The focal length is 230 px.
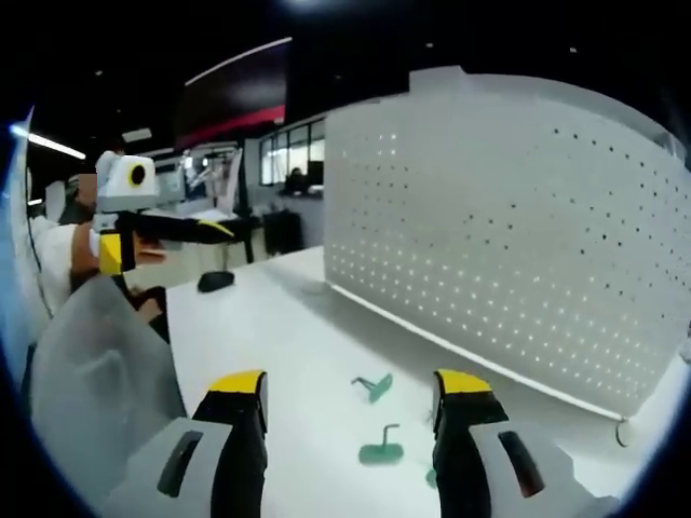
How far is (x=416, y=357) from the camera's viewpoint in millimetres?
308

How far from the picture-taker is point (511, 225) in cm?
21.8

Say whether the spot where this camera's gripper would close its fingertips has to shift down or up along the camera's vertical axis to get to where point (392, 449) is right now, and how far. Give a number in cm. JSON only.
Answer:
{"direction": "down", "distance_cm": 12.9}

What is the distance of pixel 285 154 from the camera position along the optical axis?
15.422 ft

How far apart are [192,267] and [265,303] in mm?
2418

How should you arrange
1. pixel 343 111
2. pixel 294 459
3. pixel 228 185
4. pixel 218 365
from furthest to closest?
pixel 228 185 > pixel 343 111 > pixel 218 365 > pixel 294 459

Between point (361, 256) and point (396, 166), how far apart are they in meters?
0.173

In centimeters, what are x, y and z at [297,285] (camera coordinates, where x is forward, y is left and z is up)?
(51.4, 11.9, -4.3)

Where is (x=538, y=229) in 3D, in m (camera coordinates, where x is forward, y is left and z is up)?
(0.193, -0.216, 0.043)

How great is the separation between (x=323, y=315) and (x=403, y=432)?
25.3cm

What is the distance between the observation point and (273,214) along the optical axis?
2.766m

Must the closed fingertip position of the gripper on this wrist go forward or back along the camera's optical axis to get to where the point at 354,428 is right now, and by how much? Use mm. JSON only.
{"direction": "forward", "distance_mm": 76}

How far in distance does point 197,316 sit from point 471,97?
1.879ft

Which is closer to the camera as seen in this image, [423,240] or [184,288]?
[423,240]

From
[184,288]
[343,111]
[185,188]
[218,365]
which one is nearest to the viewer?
[218,365]

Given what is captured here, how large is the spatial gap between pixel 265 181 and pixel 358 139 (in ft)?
17.557

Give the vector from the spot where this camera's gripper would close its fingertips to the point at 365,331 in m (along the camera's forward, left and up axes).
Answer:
(0.241, -0.015, -0.053)

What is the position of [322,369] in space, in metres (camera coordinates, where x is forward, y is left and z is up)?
(0.288, 0.037, -0.140)

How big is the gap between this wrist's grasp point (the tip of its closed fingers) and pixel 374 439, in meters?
0.143

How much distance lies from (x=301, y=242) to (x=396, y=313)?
2.496 m

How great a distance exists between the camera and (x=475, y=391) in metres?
0.074

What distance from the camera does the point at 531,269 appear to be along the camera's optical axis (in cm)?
21.0

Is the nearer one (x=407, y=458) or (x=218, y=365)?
(x=407, y=458)

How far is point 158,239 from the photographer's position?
0.671 ft

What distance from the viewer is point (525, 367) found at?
0.752 feet

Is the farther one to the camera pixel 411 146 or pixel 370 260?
pixel 370 260

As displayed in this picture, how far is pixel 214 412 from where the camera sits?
6.4 centimetres
